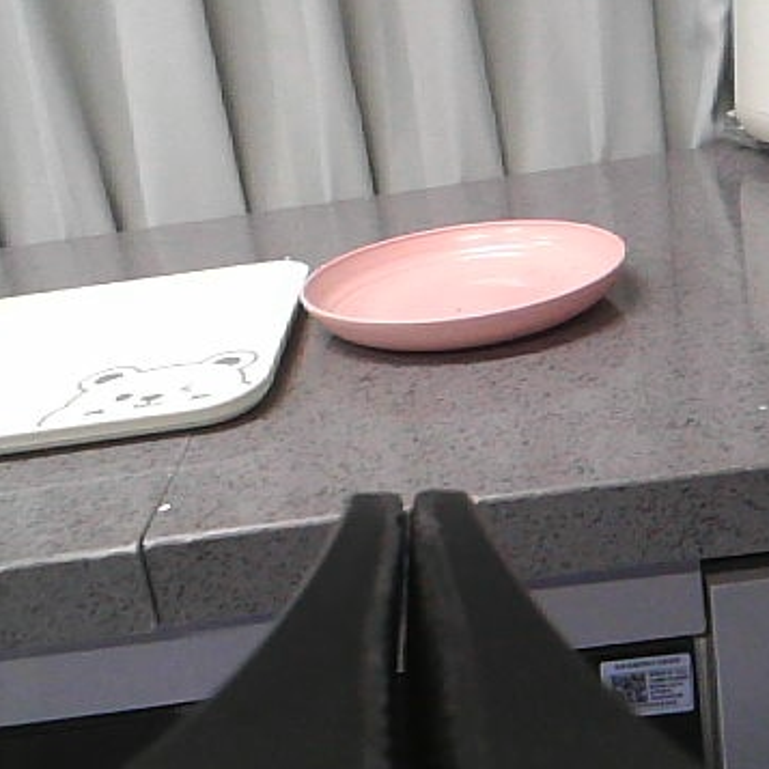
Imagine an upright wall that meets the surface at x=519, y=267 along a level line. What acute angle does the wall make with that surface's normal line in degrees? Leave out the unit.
11

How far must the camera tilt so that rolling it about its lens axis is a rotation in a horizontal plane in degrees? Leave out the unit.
68

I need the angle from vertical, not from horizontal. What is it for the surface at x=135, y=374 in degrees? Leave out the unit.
89

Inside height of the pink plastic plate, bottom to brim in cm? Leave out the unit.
2

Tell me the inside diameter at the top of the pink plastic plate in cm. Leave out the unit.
19

